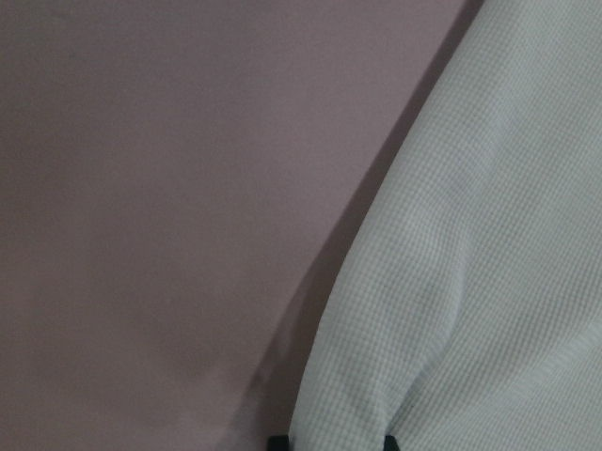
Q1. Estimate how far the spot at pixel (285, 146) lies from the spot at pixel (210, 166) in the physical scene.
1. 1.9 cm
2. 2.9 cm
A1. 2. 2.9 cm

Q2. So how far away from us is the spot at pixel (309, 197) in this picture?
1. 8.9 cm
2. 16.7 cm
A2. 2. 16.7 cm

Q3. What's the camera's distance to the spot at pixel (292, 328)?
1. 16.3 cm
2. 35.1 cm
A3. 1. 16.3 cm

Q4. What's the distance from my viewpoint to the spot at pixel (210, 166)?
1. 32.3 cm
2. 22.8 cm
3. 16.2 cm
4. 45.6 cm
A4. 3. 16.2 cm

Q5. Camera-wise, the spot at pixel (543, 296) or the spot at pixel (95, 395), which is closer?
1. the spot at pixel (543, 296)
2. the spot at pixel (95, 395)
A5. 2. the spot at pixel (95, 395)

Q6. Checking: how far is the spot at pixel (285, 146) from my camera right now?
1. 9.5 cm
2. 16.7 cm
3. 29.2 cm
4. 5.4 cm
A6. 2. 16.7 cm

